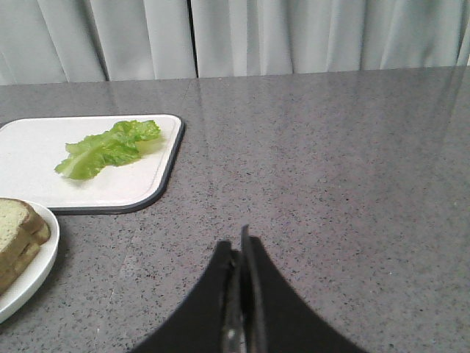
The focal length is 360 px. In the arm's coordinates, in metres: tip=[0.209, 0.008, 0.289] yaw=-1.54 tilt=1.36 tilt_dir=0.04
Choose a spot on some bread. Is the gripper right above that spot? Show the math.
Bread: pixel (16, 235)
Going straight down, the gripper lands: below the image
Gap right in the image ≈ -0.218 m
Gap up in the image ≈ 0.174 m
Image right, in the arm's axes = (cos(yaw), sin(yaw)) = (cos(-1.54), sin(-1.54)) = (0.031, -1.000)
Image up, in the arm's axes = (-sin(yaw), cos(yaw)) = (1.000, 0.031)
Move = gap right × image right + gap up × image up = -0.218 × (0.031, -1.000) + 0.174 × (1.000, 0.031) = (0.167, 0.223) m
Goal = tip + move = (0.209, 0.008) + (0.167, 0.223) = (0.376, 0.231) m
Distance to move = √(0.167² + 0.223²) = 0.279 m
Lined up (within 0.02 m)? 0.279 ≥ 0.02, so no
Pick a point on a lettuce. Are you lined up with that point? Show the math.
Lettuce: pixel (106, 147)
Going straight down, the gripper lands: below the image
Gap right in the image ≈ -0.192 m
Gap up in the image ≈ 0.360 m
Image right, in the arm's axes = (cos(yaw), sin(yaw)) = (cos(-1.54), sin(-1.54)) = (0.031, -1.000)
Image up, in the arm's axes = (-sin(yaw), cos(yaw)) = (1.000, 0.031)
Move = gap right × image right + gap up × image up = -0.192 × (0.031, -1.000) + 0.360 × (1.000, 0.031) = (0.354, 0.203) m
Goal = tip + move = (0.209, 0.008) + (0.354, 0.203) = (0.563, 0.211) m
Distance to move = √(0.354² + 0.203²) = 0.408 m
Lined up (within 0.02 m)? 0.408 ≥ 0.02, so no
